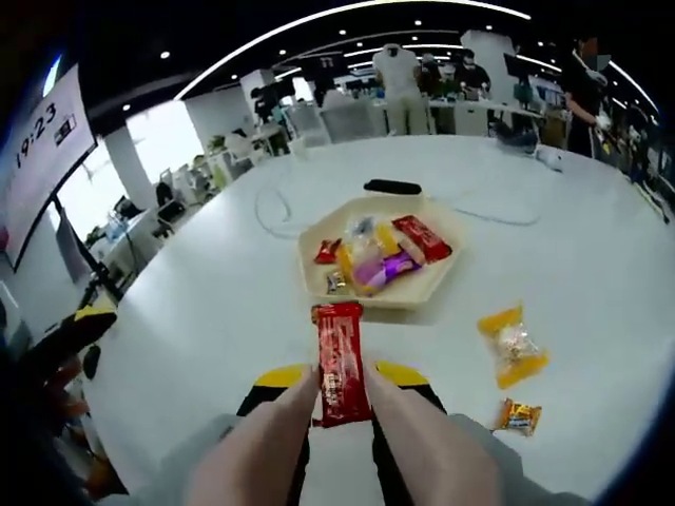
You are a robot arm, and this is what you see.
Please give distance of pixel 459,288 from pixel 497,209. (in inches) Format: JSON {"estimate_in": 7.6}
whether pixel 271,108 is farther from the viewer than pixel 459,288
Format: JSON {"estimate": true}
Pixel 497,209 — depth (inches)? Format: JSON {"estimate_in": 11.9}
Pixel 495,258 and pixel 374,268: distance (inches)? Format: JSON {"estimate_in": 6.2}
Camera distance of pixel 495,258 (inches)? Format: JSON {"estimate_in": 9.2}
